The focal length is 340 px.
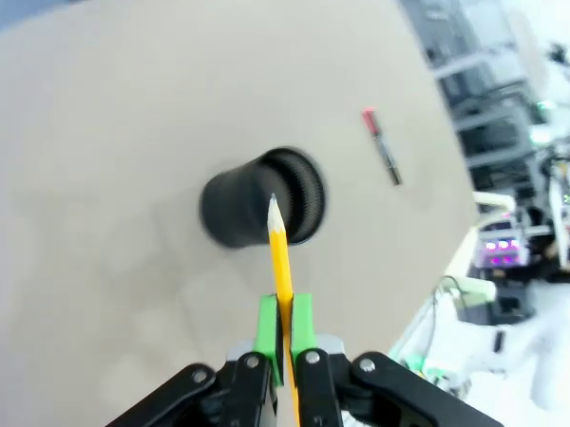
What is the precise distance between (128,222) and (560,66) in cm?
378.7

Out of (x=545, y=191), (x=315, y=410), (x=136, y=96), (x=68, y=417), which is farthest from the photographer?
(x=545, y=191)

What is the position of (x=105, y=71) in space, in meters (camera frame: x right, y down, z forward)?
(-0.177, -0.142, 0.291)

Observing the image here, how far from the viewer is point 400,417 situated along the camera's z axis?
0.084 m

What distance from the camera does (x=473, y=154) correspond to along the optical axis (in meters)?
2.217

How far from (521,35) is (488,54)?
298mm

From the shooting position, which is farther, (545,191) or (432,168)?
(545,191)

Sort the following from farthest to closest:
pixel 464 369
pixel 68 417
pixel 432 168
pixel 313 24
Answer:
pixel 464 369
pixel 432 168
pixel 313 24
pixel 68 417

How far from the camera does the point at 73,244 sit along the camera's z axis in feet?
0.873

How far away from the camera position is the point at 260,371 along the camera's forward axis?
0.331 ft

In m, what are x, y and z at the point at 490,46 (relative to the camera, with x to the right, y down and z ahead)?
(2.217, -1.837, 2.963)

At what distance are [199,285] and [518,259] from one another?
8.993 ft

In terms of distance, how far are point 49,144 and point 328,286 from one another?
0.355 meters

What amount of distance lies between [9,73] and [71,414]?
325 mm

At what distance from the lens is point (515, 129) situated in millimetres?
2160

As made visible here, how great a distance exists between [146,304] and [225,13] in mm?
346

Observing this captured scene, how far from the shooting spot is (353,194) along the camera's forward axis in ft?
1.559

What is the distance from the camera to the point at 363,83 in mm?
515

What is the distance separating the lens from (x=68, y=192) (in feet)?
0.878

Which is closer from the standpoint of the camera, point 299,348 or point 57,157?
point 299,348

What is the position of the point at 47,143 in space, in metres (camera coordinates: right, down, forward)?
(-0.214, -0.065, 0.257)

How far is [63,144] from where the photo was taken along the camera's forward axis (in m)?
0.266

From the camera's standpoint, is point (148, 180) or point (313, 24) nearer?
point (148, 180)
